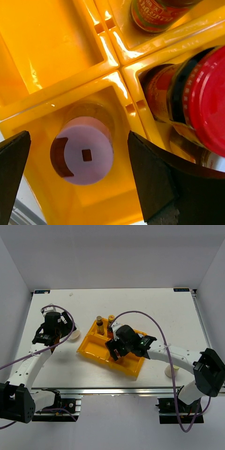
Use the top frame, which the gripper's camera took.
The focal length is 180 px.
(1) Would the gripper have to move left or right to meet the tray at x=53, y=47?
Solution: left
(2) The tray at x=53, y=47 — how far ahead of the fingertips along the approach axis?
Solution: about 5 in
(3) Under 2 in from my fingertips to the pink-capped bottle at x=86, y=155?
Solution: yes
